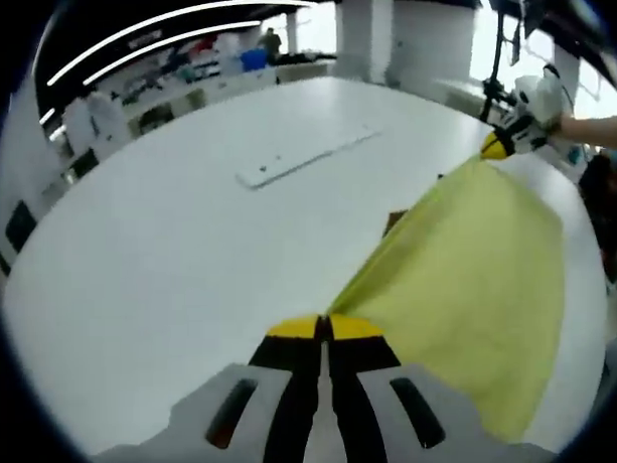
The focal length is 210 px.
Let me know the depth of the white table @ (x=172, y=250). roughly 7.2 in
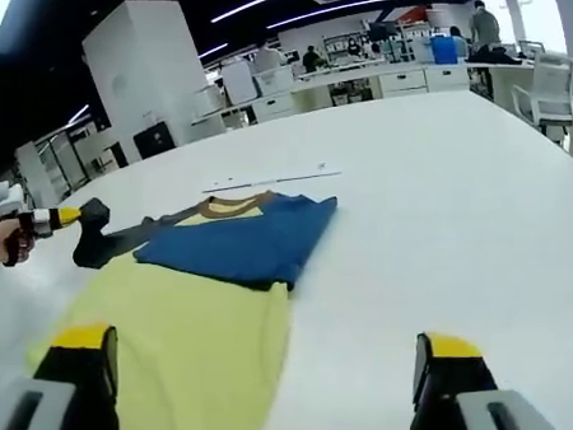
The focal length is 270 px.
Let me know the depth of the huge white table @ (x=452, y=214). roughly 10.5 in
